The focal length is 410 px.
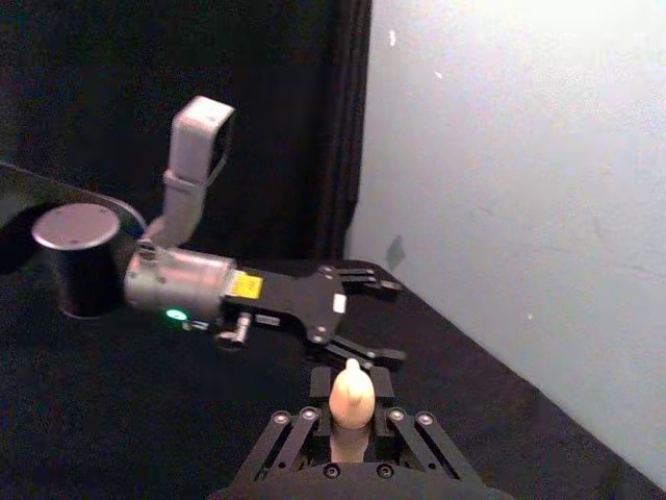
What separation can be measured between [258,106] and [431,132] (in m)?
0.390

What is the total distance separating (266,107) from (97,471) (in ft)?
2.448

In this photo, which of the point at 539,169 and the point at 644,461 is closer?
the point at 644,461

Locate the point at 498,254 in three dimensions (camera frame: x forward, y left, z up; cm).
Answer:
(55.4, -22.8, -0.6)

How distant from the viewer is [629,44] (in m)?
0.392

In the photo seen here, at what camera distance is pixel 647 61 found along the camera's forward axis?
1.237 feet

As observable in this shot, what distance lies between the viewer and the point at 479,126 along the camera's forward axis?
0.586 meters

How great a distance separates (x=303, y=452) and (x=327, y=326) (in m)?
0.199

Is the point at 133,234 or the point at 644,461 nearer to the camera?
the point at 133,234

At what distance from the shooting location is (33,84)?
0.723 meters

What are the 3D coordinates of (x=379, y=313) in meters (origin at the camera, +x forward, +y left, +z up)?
(0.646, -0.076, -0.099)

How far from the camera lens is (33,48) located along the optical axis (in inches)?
27.86

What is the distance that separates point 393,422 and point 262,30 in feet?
2.904

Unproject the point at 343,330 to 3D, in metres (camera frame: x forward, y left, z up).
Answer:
(0.580, -0.019, -0.114)

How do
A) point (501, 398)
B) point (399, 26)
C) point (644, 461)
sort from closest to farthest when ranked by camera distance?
point (644, 461)
point (501, 398)
point (399, 26)

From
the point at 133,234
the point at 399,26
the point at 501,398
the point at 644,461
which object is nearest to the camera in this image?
the point at 133,234

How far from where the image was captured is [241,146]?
88.9 centimetres

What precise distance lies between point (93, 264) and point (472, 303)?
492mm

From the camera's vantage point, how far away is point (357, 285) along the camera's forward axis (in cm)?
37.7

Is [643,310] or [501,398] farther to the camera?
[501,398]

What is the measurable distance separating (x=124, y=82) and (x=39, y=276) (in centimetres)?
39.2

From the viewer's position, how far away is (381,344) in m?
0.555

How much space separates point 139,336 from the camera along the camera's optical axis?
50.5 centimetres
